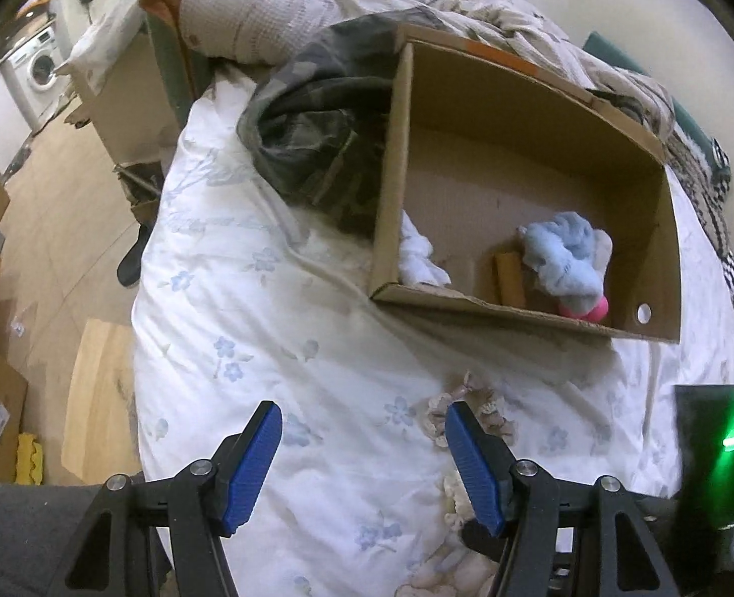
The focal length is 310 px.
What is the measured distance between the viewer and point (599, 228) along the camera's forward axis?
280mm

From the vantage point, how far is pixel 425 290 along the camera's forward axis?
14.9 centimetres

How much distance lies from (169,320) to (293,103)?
8.53 inches

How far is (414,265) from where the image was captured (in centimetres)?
20.9

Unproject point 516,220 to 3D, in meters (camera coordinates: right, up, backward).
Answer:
(0.143, 0.077, -0.268)

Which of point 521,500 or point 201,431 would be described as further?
point 201,431

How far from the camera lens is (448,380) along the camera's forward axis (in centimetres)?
21.8

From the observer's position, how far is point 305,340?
215 mm

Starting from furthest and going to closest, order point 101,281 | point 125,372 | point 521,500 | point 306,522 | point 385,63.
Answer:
1. point 101,281
2. point 125,372
3. point 385,63
4. point 306,522
5. point 521,500

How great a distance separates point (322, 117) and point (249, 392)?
0.235 m

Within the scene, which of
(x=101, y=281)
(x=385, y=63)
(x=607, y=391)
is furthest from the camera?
(x=101, y=281)

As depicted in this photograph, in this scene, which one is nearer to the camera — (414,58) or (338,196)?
(414,58)

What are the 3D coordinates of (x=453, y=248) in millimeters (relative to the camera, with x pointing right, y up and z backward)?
(74, 44, -257)

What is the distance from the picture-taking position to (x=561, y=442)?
21.0 cm

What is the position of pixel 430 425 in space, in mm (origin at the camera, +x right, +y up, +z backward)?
(45, -89, -204)

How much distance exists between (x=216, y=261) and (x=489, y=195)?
24.9 cm

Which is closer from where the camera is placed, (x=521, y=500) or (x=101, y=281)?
(x=521, y=500)

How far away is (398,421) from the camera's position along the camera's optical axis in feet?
0.661

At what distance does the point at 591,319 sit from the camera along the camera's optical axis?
0.771ft

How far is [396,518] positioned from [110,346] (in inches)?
25.48

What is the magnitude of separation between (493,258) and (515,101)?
14.4cm

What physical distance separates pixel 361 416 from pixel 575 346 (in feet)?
0.701

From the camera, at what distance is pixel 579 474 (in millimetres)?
198
